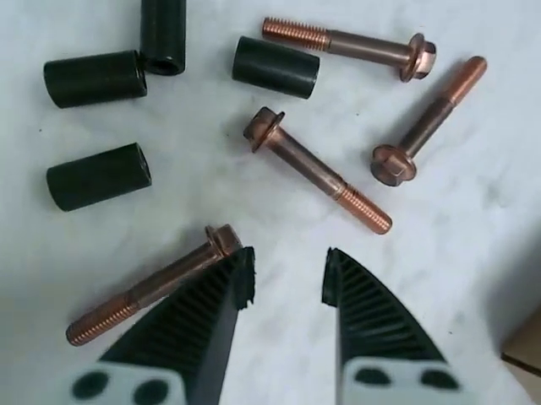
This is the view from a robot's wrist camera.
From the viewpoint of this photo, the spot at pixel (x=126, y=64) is 14.4 cm away.
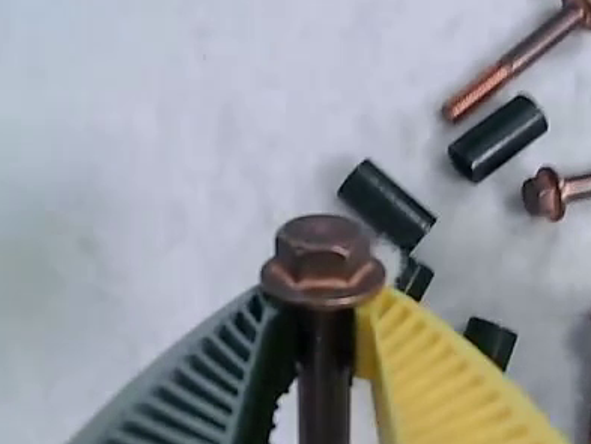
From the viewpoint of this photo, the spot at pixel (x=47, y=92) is 26.4 cm away.
